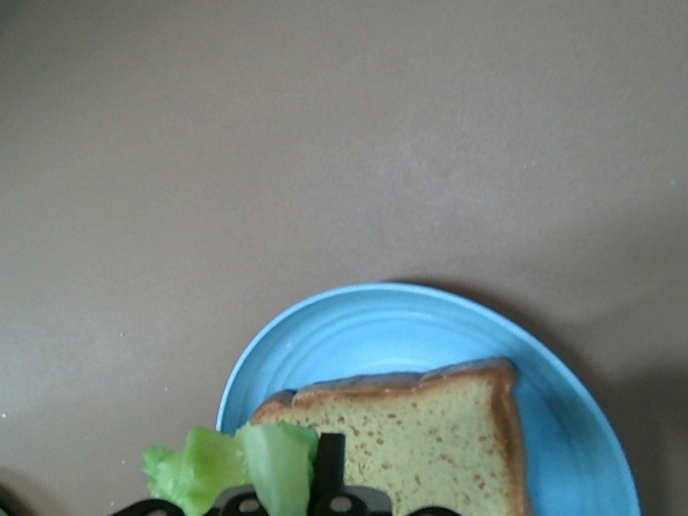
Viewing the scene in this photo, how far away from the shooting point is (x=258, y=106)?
280 millimetres

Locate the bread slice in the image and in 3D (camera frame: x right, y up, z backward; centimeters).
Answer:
(438, 443), at (4.0, -7.8, -22.2)

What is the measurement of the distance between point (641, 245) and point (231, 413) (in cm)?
20.8

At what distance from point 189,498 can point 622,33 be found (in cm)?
22.7

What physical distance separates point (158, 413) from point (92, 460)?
76mm

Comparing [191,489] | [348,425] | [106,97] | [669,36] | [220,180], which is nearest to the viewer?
[191,489]

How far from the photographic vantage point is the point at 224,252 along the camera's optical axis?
29.8cm

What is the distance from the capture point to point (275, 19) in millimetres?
271

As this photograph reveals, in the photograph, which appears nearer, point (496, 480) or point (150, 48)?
point (496, 480)

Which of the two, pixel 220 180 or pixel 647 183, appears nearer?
pixel 647 183

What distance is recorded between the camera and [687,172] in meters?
0.201

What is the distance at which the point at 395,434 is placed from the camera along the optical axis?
22.8cm

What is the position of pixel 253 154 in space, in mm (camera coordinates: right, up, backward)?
(-48, 54, -284)

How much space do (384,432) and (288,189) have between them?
13.0 centimetres

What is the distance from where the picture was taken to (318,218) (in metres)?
0.271

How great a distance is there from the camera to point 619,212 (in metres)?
0.212

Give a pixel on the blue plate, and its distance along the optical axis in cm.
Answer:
(570, 409), 20.9 cm

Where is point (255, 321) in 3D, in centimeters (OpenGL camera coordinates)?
(-4.9, -3.5, -29.3)

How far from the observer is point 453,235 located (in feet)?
0.793
